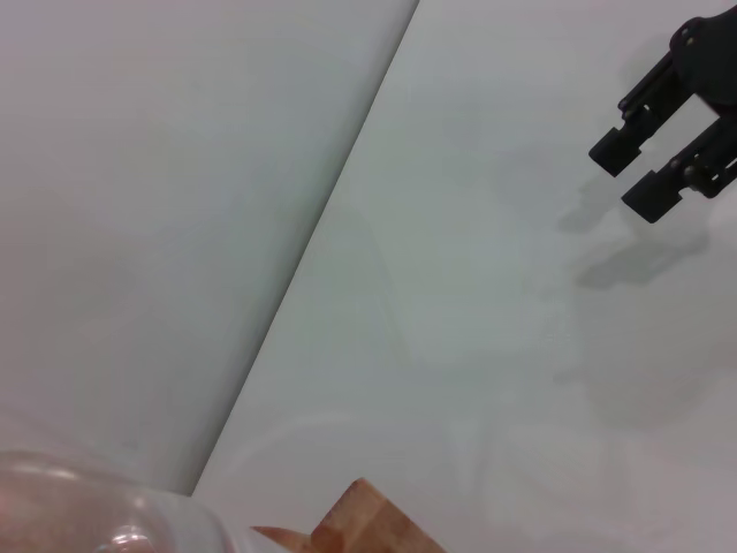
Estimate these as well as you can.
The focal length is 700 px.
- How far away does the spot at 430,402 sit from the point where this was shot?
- 36.8 cm
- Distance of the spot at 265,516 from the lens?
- 36.8 cm
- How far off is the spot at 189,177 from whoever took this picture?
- 36.8 cm
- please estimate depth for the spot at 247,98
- 39.9 cm
